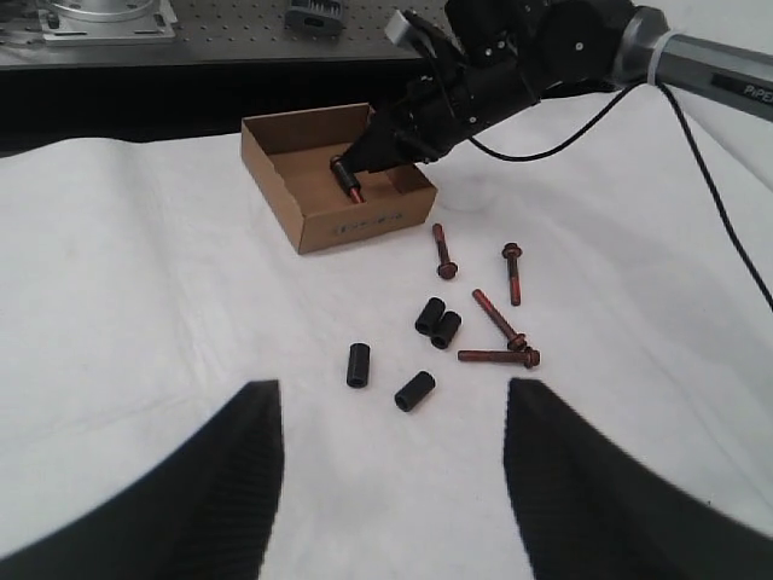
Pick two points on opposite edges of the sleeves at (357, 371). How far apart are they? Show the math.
Real span ≈ 3.7 cm
Endpoints: (357, 388), (359, 343)
Apparent span = √((359 - 357)² + (388 - 343)²) = 45 px
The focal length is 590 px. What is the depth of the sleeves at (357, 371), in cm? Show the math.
Distance from the camera = focal length × real span / apparent span = 590 × 3.7 / 45 = 48.5 cm
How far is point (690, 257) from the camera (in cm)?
72.0
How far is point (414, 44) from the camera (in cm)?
49.4
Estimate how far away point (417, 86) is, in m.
0.52
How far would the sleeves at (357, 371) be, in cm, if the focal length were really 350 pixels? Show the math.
Distance from the camera = focal length × real span / apparent span = 350 × 3.7 / 45 = 28.8 cm
